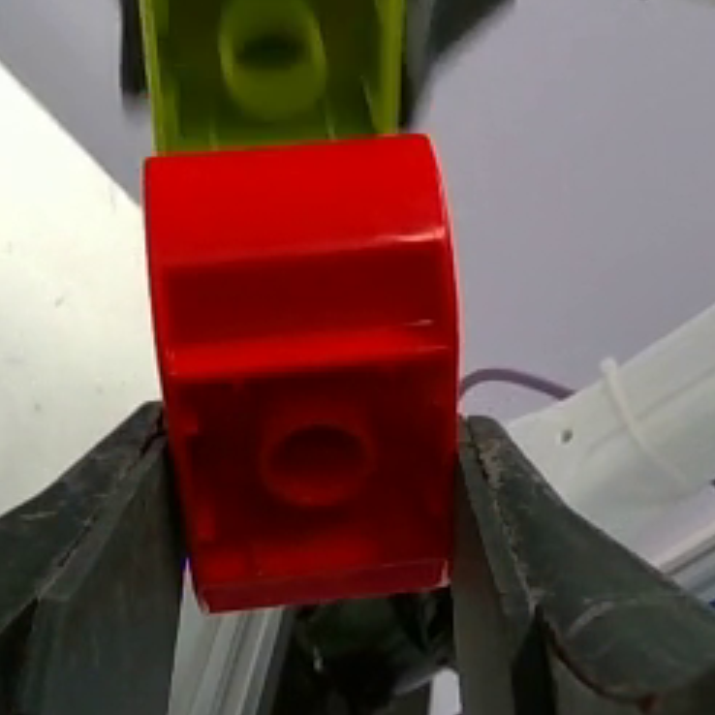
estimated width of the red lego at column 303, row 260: 3 centimeters
